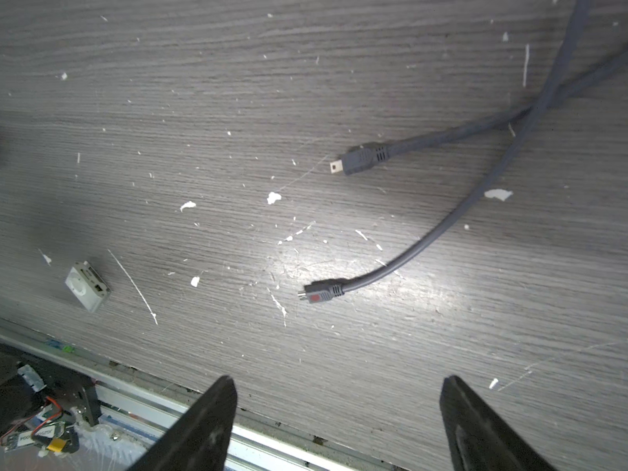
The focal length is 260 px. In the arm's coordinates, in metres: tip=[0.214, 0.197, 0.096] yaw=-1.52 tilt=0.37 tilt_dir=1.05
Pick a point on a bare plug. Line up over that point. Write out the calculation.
Bare plug: pixel (359, 159)
Spot straight below the gripper: (385, 286)
Offset right in the image ≈ -0.017 m
Offset up in the image ≈ 0.075 m
Image right, in the arm's axes = (cos(yaw), sin(yaw)) = (cos(-1.52), sin(-1.52)) = (0.051, -0.999)
Image up, in the arm's axes = (-sin(yaw), cos(yaw)) = (0.999, 0.051)
Move = offset right × image right + offset up × image up = -0.017 × (0.051, -0.999) + 0.075 × (0.999, 0.051) = (0.074, 0.021) m
New position = tip + move = (0.214, 0.197) + (0.074, 0.021) = (0.288, 0.218) m
Distance to move = √(0.074² + 0.021²) = 0.077 m
Lined up already (within 0.02 m)? 0.077 ≥ 0.02, so no
